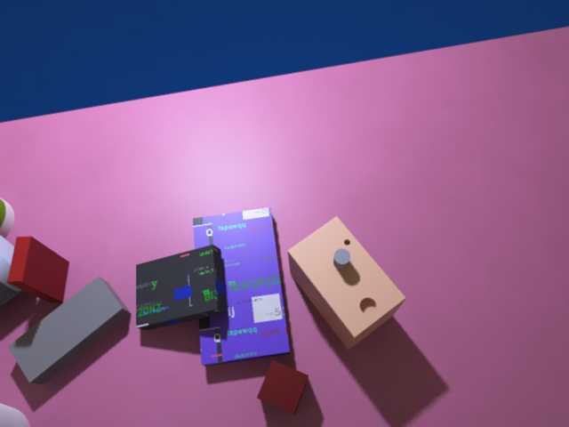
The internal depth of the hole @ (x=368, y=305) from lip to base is 0.6 centimetres.
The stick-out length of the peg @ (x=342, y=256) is 1.4 centimetres.
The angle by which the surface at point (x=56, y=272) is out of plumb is 0 deg.
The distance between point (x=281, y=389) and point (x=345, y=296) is 8.8 centimetres.
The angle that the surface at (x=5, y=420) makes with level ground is 82 deg.
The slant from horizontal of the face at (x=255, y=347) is 0 deg.
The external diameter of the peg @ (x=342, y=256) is 1.2 centimetres.
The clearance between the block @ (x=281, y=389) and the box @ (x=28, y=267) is 20.1 centimetres.
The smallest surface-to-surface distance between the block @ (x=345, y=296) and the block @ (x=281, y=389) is 4.1 centimetres.
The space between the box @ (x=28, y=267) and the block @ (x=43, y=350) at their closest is 1.2 centimetres.
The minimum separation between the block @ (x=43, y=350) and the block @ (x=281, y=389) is 13.7 centimetres.
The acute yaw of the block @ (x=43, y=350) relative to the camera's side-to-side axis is 41 deg.
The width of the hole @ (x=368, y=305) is 1.3 centimetres.
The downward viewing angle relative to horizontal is 66 deg.
